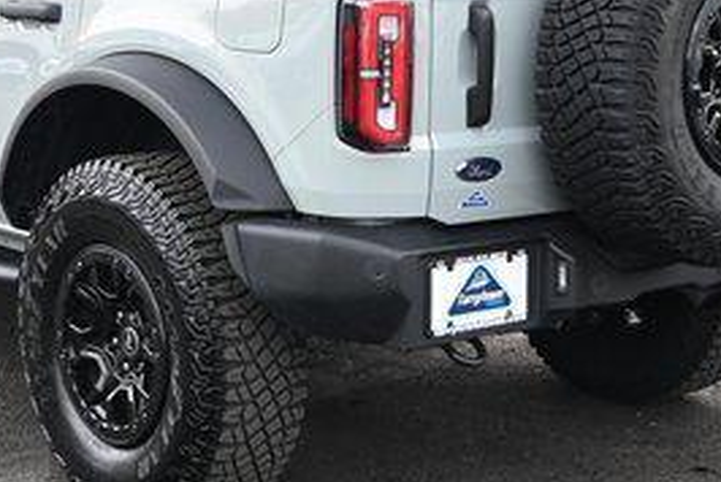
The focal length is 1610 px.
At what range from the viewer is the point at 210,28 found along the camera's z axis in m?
3.67

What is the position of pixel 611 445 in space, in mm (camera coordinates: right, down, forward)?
(701, 570, 4634)

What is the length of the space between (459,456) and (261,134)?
1327mm

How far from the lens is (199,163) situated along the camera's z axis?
3598 millimetres

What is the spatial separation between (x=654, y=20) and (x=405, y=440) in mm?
1671

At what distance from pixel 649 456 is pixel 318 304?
144cm

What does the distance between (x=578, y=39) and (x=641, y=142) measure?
256 millimetres

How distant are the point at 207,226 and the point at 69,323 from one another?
1.92 ft

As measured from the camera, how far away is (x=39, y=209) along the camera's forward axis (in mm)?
4169

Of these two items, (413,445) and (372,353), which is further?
(372,353)

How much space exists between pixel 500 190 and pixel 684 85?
0.46m

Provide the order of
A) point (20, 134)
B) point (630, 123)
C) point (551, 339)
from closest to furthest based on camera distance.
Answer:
point (630, 123)
point (20, 134)
point (551, 339)

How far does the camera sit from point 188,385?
3663 millimetres

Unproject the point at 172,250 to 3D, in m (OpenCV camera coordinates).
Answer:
(-0.43, 0.02, 3.65)

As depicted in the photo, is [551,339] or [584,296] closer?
[584,296]

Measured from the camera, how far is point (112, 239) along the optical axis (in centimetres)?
382

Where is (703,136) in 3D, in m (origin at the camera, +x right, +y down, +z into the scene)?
(0.75, -0.23, 3.57)

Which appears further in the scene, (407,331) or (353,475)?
(353,475)

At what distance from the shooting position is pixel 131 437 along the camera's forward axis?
3899 millimetres

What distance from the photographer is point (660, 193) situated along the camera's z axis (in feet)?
11.4

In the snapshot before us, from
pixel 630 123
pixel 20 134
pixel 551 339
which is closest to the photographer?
pixel 630 123

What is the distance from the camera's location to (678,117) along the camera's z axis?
3.47m

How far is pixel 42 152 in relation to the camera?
4281 millimetres
